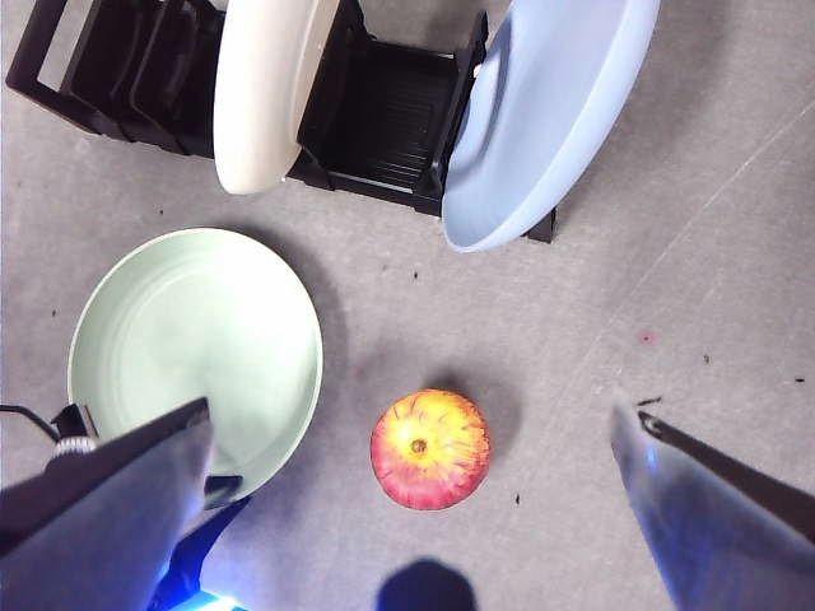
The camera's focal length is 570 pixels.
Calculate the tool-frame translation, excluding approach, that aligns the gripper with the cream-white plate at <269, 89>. Left: 2.8 inches, up: 2.7 inches
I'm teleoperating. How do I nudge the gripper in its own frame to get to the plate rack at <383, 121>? Left: 0.9 inches, up: 1.8 inches, forward: 12.9 inches
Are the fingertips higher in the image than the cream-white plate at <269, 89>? No
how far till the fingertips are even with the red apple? About 6.3 inches
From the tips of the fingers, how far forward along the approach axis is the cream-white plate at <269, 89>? About 7.1 inches
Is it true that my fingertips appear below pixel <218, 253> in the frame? Yes
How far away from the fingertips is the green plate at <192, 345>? About 13.5 inches
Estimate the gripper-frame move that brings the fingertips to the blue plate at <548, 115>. Right: 2.9 inches, up: 2.1 inches, forward: 8.7 inches
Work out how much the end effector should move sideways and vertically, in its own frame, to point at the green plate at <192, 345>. Left: 6.6 inches, down: 4.5 inches
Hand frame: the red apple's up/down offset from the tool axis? Down: 4.9 inches
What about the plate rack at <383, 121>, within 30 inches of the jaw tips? Yes
